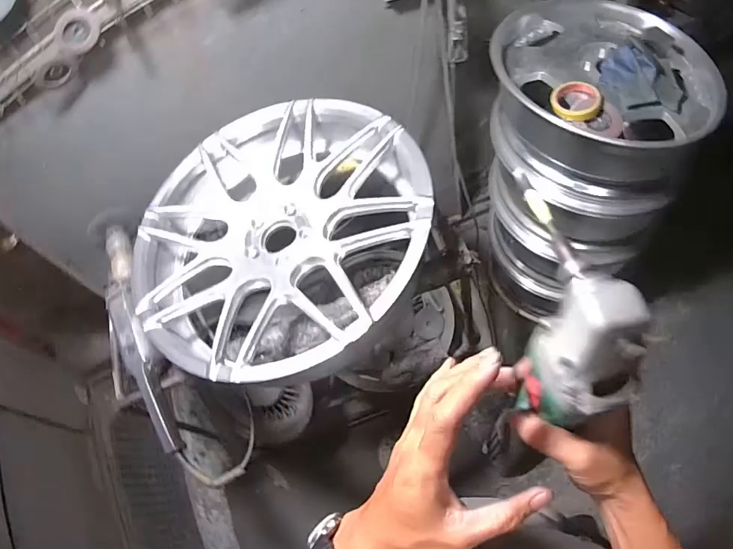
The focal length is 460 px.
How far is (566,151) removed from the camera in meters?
0.822

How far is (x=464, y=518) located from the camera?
279mm

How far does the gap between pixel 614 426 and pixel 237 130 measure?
820mm

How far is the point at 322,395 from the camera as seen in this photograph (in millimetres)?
1335

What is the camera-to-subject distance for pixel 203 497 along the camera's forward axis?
1.330 meters

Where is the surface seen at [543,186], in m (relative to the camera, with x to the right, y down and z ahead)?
(0.383, -0.195, 0.936)

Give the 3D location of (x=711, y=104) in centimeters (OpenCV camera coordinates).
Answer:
(66.7, -34.7, 67.2)

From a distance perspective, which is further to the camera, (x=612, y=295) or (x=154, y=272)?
(x=154, y=272)

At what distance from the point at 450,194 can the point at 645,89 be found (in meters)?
0.781

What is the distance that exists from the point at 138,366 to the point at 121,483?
0.963 meters

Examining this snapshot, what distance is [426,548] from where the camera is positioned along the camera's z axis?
279mm

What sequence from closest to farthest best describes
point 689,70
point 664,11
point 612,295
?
point 612,295, point 689,70, point 664,11

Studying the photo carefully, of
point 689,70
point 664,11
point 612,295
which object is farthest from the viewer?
point 664,11

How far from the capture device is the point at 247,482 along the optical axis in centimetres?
133.5

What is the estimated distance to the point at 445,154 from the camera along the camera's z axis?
127.8 cm

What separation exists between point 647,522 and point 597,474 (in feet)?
0.255

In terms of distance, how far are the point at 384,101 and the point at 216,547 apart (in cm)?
144.1

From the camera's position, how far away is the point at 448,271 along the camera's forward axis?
0.778m

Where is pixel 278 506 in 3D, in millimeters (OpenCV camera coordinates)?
(-301, 732, 1314)

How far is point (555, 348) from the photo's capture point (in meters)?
0.282

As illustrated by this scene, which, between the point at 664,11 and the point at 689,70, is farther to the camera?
the point at 664,11

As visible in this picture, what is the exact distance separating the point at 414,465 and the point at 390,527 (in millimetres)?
58

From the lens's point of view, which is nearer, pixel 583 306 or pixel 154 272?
pixel 583 306
